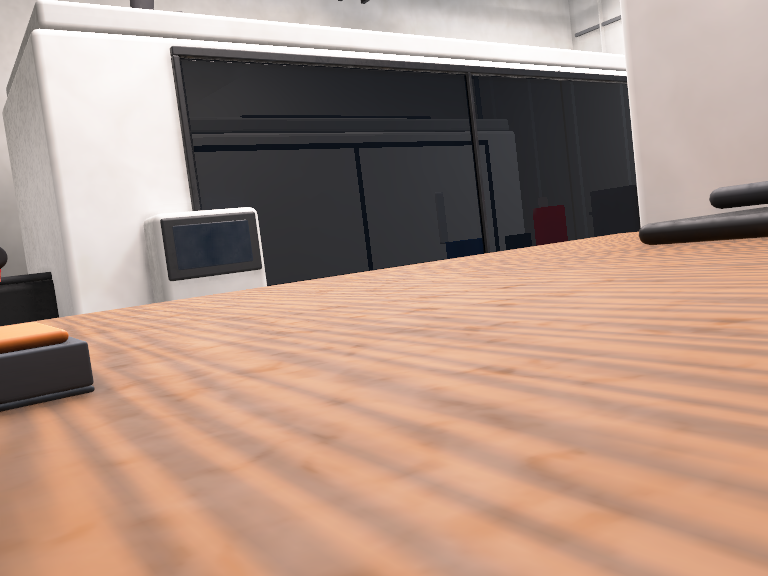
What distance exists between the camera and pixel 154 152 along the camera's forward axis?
13.142ft

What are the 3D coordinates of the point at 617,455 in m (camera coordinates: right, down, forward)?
(0.064, 0.046, 0.182)

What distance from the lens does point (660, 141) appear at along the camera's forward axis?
6.797 feet

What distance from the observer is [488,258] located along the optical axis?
1.466m

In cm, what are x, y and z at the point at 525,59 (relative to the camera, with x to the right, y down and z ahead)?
(125.8, -203.2, 585.5)

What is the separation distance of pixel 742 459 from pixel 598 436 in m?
0.041

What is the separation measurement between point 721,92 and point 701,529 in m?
2.074

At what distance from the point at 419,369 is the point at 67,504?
0.584ft

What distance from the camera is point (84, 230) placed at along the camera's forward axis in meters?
3.780

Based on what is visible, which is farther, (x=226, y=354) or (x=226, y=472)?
(x=226, y=354)

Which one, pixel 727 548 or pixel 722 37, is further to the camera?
pixel 722 37

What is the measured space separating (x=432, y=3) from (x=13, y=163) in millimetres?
6048

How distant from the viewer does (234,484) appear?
19.6 centimetres

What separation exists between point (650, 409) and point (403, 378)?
0.125m

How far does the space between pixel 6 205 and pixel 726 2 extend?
619.5cm

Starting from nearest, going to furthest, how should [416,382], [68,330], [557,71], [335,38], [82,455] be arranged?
[82,455] → [416,382] → [68,330] → [335,38] → [557,71]

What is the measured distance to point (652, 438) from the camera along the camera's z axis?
0.629 ft

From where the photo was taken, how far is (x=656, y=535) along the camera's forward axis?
13.5 cm

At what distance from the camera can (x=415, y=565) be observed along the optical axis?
134 millimetres

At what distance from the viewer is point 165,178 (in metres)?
4.042

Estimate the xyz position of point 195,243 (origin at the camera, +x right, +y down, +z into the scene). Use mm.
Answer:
(-1110, -262, 3877)

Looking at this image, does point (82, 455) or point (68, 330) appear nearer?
point (82, 455)

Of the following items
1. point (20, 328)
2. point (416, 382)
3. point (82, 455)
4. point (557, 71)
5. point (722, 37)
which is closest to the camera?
point (82, 455)
